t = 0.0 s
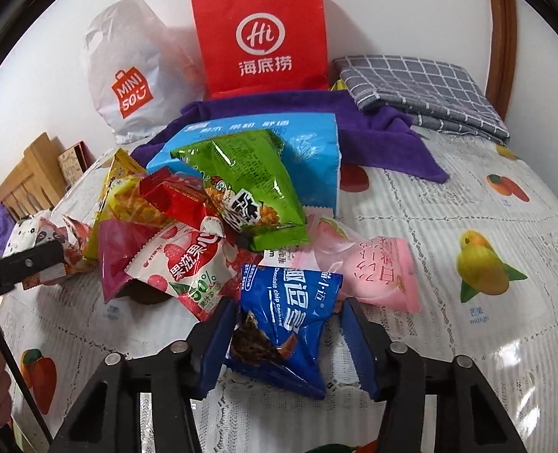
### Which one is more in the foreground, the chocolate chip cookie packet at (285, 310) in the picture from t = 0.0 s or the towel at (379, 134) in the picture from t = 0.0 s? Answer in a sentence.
Weighing the chocolate chip cookie packet at (285, 310) in the picture from t = 0.0 s against the towel at (379, 134) in the picture from t = 0.0 s for camera distance, the nearer is the chocolate chip cookie packet.

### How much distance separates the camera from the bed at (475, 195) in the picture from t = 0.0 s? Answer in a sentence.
The bed at (475, 195) in the picture from t = 0.0 s appears at a camera distance of 18.1 centimeters.

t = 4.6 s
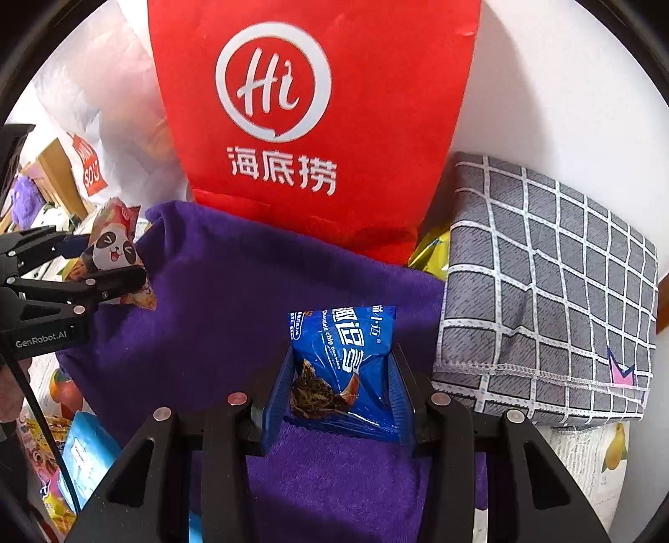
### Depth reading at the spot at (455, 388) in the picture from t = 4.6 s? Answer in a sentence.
The range from the camera to the spot at (455, 388) in the picture from t = 4.6 s is 13.1 centimeters.

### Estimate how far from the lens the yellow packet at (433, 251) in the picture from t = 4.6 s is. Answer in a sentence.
The yellow packet at (433, 251) in the picture from t = 4.6 s sits 19.9 centimeters from the camera.

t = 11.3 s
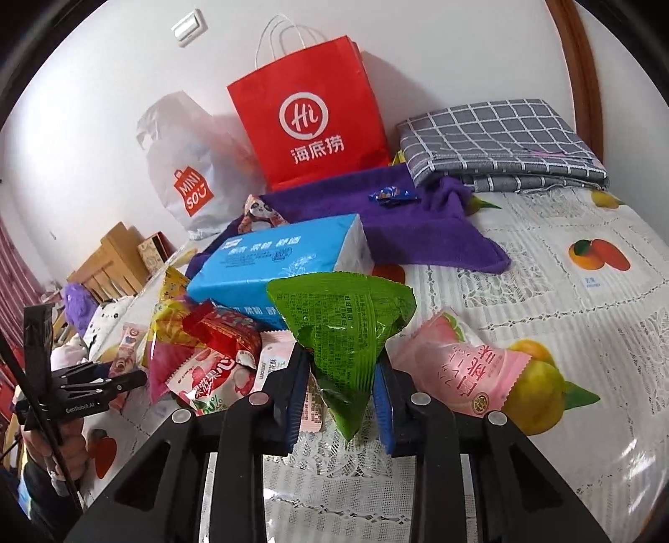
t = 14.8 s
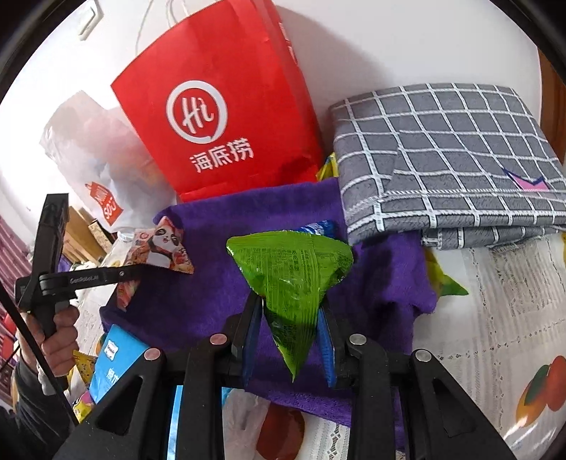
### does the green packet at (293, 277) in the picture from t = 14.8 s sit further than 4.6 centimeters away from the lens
Yes

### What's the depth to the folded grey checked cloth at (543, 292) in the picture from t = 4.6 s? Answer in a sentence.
Looking through the camera, the folded grey checked cloth at (543, 292) in the picture from t = 4.6 s is about 15.4 centimeters away.

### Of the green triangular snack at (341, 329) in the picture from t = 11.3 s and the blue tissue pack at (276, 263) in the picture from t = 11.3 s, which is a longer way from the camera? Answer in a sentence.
Comparing how far the green triangular snack at (341, 329) in the picture from t = 11.3 s and the blue tissue pack at (276, 263) in the picture from t = 11.3 s are from the camera, the farther is the blue tissue pack.

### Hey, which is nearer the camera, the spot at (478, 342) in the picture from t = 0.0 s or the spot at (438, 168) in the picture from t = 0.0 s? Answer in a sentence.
Looking at the spot at (478, 342) in the picture from t = 0.0 s and the spot at (438, 168) in the picture from t = 0.0 s, the camera sits closer to the spot at (478, 342) in the picture from t = 0.0 s.

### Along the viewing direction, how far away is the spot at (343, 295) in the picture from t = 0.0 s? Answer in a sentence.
The spot at (343, 295) in the picture from t = 0.0 s is at a depth of 11.2 centimeters.

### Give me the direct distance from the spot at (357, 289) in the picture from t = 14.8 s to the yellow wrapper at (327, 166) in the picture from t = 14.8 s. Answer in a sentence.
The yellow wrapper at (327, 166) in the picture from t = 14.8 s lies at a distance from the spot at (357, 289) in the picture from t = 14.8 s of about 15.1 centimeters.

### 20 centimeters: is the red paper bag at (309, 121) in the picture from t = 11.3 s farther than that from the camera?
Yes

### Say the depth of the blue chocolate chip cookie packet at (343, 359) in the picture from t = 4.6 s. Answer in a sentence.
The image puts the blue chocolate chip cookie packet at (343, 359) in the picture from t = 4.6 s at a depth of 10.1 centimeters.

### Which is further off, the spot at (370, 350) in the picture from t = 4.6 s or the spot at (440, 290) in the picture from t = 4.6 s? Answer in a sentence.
Between the spot at (440, 290) in the picture from t = 4.6 s and the spot at (370, 350) in the picture from t = 4.6 s, the one that lies farther from the camera is the spot at (440, 290) in the picture from t = 4.6 s.

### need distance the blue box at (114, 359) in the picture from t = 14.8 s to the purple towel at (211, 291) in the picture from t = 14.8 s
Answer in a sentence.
Going straight from the blue box at (114, 359) in the picture from t = 14.8 s to the purple towel at (211, 291) in the picture from t = 14.8 s covers 12.7 centimeters.

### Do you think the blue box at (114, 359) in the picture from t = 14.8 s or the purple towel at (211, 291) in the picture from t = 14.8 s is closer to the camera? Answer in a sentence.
Looking at the blue box at (114, 359) in the picture from t = 14.8 s and the purple towel at (211, 291) in the picture from t = 14.8 s, what sits nearer the lens is the blue box.

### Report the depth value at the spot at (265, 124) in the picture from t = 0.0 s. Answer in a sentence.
The distance from the camera to the spot at (265, 124) in the picture from t = 0.0 s is 17.7 centimeters.

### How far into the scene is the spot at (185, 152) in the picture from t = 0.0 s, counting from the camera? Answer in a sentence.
The distance from the camera to the spot at (185, 152) in the picture from t = 0.0 s is 11.5 centimeters.

